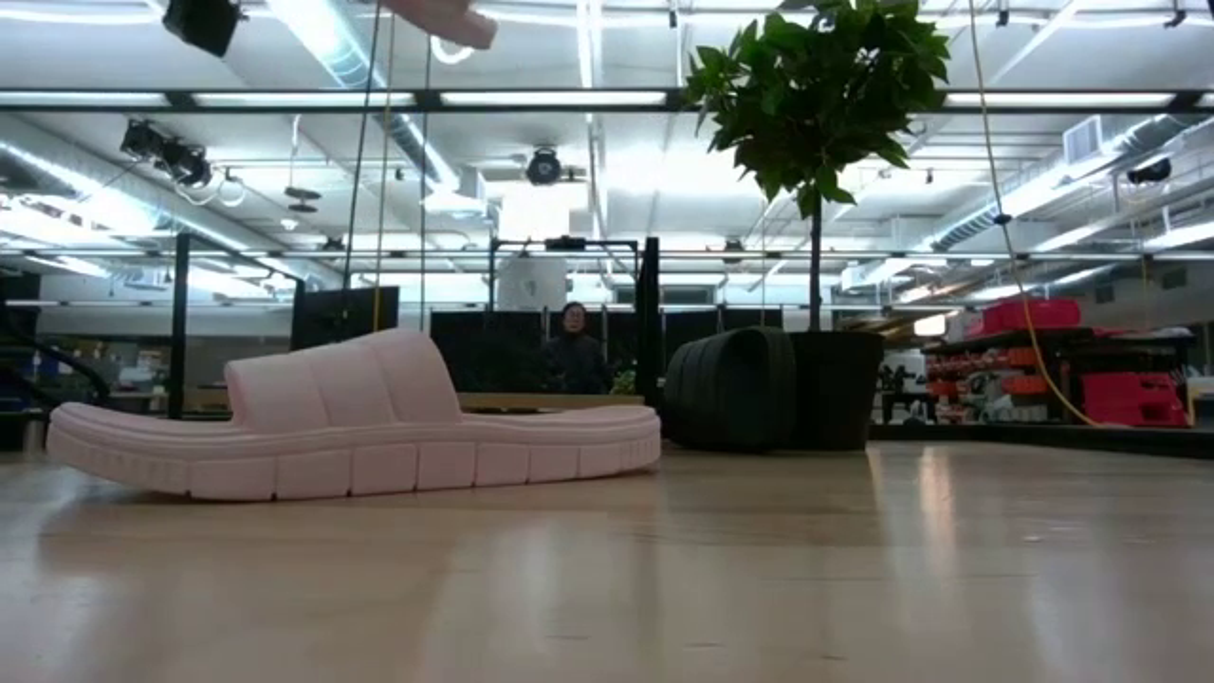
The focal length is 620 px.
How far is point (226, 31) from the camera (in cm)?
37.3
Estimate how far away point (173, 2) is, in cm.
36.4
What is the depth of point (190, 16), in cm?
36.1
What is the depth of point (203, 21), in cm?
36.3
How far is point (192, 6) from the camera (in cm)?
36.0
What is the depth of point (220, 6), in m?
0.366
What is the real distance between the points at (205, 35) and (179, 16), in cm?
1.5
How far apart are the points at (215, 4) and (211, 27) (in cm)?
1.3
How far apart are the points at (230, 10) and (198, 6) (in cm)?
1.6
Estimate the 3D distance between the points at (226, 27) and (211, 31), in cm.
0.9
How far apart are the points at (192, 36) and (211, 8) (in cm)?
2.0
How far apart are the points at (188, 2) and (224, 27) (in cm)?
2.0
